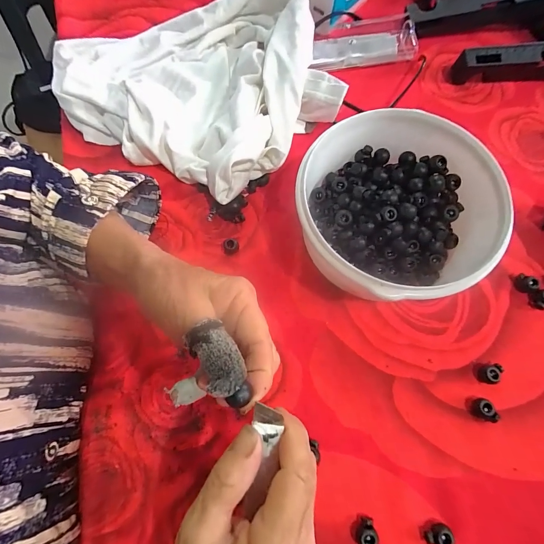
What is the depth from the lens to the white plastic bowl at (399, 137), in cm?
27.5
